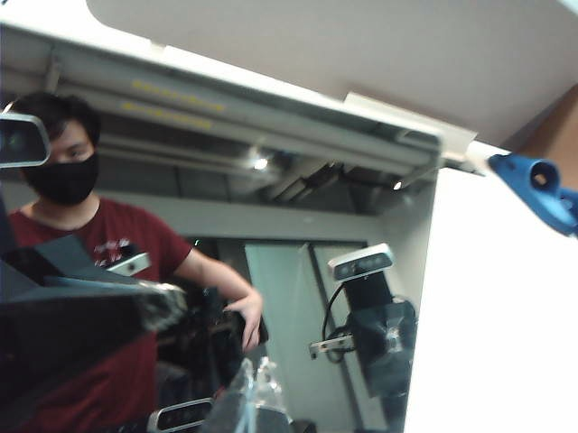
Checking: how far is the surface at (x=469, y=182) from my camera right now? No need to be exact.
81 centimetres
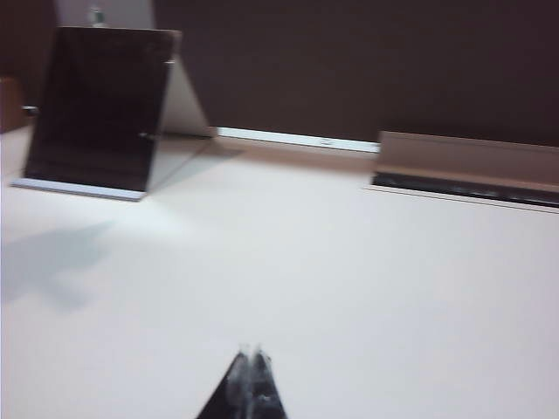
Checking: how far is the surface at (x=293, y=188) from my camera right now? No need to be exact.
57 centimetres
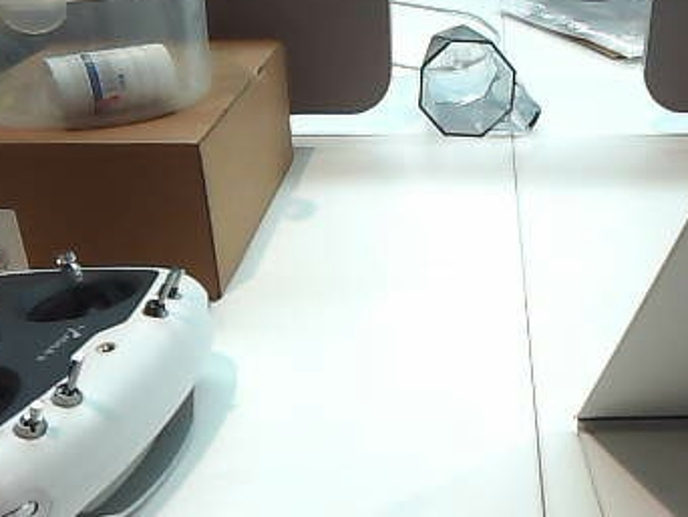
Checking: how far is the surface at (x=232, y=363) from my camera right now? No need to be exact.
45 centimetres
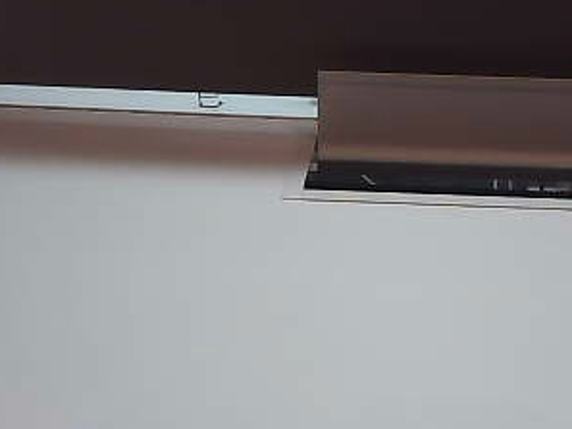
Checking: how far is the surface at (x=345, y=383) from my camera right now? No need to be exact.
39 centimetres
